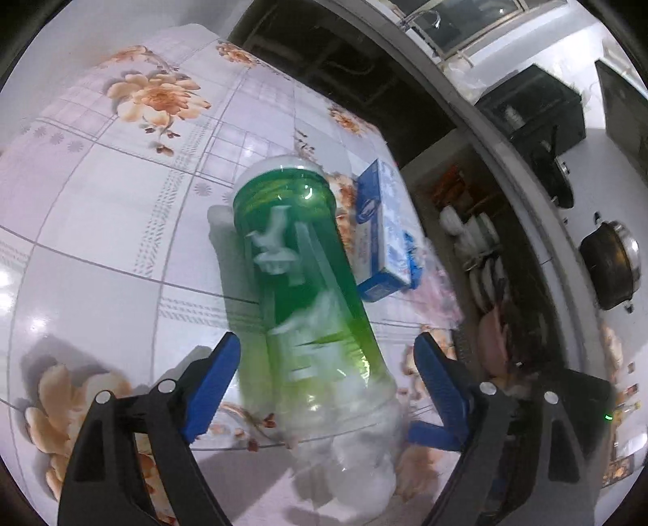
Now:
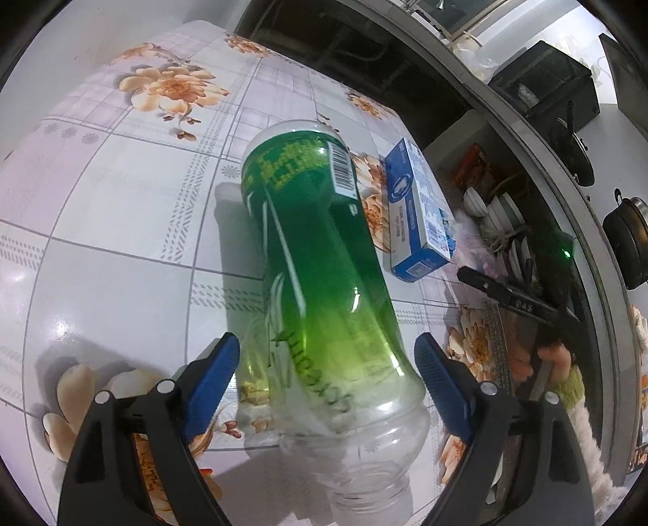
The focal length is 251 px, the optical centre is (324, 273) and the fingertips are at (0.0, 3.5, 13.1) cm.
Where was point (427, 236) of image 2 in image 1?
[386, 261]
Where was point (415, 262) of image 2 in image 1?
[374, 284]
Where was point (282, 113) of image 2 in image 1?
[260, 129]
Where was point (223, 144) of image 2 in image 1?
[198, 160]
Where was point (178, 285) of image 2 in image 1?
[147, 298]
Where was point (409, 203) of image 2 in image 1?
[374, 226]
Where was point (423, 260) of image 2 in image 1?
[381, 283]
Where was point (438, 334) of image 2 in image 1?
[395, 352]
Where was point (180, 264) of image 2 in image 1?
[150, 278]
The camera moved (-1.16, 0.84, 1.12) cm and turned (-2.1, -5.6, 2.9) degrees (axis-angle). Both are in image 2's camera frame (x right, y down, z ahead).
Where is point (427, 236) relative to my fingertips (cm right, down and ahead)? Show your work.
Match in image 1: (386, 261)
Lens distortion: too large to triangulate
Estimated depth ≈ 18.8 cm
Right of the camera ≈ 8.3 cm
Down from the camera ≈ -3.0 cm
Offset = (right, down, depth) − fingertips = (8.3, -3.0, 18.8) − (0.0, 3.5, 13.1) = (8.3, -6.5, 5.7) cm
Would the fingertips close on that exact spot? no
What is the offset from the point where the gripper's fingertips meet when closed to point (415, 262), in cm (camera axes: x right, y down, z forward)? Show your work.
Match in image 1: (374, 284)
Lens distortion: too large to triangulate
Estimated depth ≈ 20.2 cm
Right of the camera ≈ 7.7 cm
Down from the camera ≈ -1.0 cm
Offset = (right, down, depth) − fingertips = (7.7, -1.0, 20.2) − (0.0, 3.5, 13.1) = (7.7, -4.5, 7.1) cm
Would the fingertips close on that exact spot? no
